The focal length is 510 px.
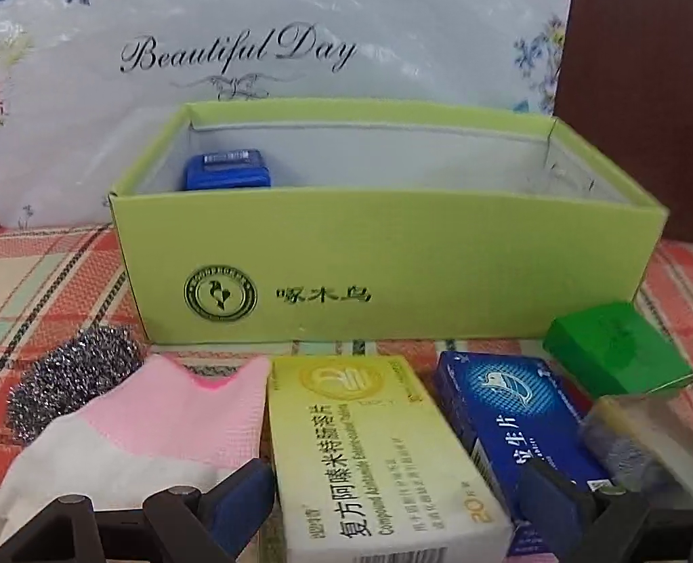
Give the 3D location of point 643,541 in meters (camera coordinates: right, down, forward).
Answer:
(0.056, 0.048, 0.074)

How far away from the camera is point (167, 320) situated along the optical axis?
248mm

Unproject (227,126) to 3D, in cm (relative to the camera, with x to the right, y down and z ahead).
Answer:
(-8.7, -11.4, 34.8)

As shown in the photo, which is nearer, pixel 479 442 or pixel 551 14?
pixel 479 442

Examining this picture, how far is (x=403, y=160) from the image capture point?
370 mm

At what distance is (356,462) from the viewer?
0.146m

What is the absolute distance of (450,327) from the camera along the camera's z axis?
0.266 m

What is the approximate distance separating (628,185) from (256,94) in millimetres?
261

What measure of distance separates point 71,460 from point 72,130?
292 millimetres

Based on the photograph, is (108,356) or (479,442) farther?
(108,356)

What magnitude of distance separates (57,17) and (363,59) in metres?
0.239

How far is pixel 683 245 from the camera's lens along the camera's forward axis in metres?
0.392

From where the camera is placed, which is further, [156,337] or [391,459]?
[156,337]

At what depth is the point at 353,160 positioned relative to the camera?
1.204ft

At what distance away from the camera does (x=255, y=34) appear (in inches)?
12.83

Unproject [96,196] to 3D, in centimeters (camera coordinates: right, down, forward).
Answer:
(-21.2, -7.7, 38.7)

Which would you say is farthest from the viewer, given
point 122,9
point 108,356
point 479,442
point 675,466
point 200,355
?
point 122,9

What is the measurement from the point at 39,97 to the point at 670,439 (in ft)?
1.509

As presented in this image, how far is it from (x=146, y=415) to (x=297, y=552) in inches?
3.98

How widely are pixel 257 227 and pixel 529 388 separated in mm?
142

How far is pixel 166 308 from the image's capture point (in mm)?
245

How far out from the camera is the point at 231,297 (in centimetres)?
24.4

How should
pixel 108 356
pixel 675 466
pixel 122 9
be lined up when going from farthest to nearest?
pixel 122 9, pixel 108 356, pixel 675 466
